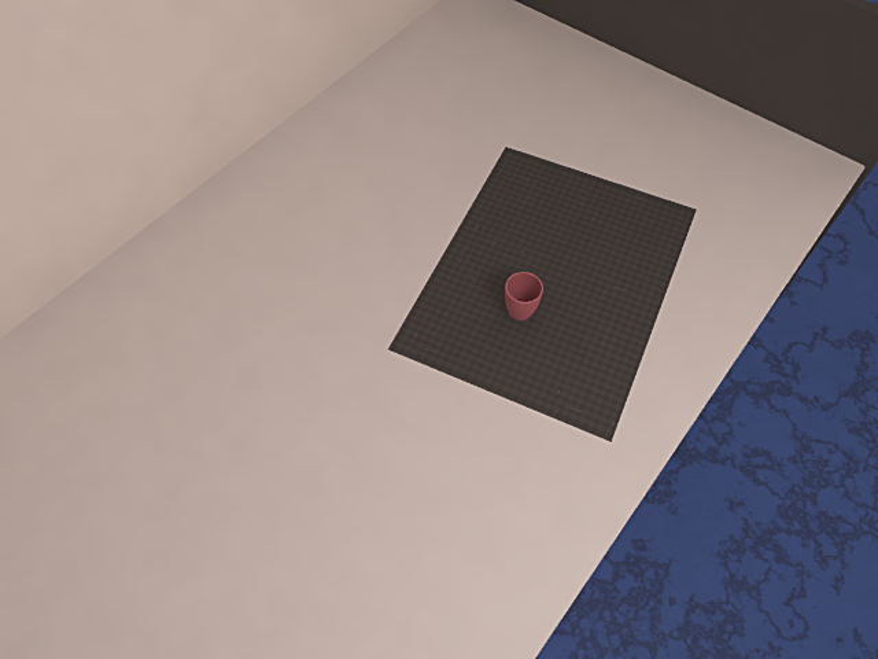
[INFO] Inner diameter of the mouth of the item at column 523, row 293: 5 cm
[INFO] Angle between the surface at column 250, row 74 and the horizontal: 90 degrees
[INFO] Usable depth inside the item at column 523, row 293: 5 cm
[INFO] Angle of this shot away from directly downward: 31 degrees
